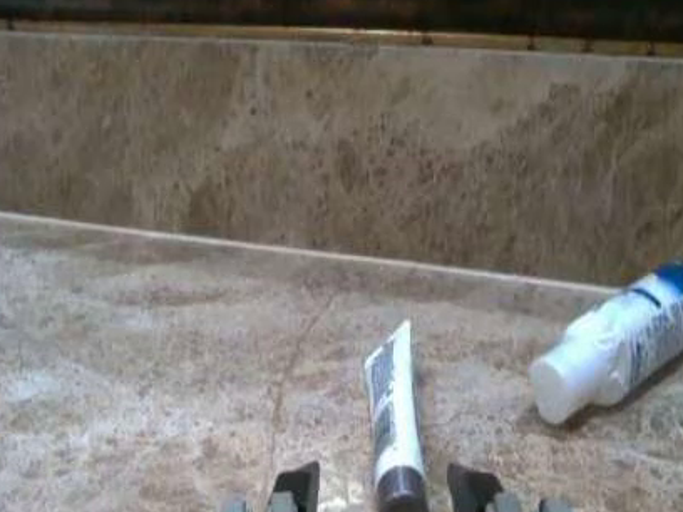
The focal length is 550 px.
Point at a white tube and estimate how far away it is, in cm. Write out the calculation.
Position in the image: (394, 412)
Endpoints: (373, 437), (418, 433)
Apparent size = √((418 − 373)² + (437 − 433)²) = 45 px
Physical size ≈ 2.1 cm
Depth = focal length × physical size ÷ apparent size = 550 × 2.1 ÷ 45 = 25.7 cm
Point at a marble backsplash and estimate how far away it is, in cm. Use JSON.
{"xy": [318, 119], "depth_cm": 40.6}
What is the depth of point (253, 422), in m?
0.281
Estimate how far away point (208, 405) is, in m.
0.292
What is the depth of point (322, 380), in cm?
30.7
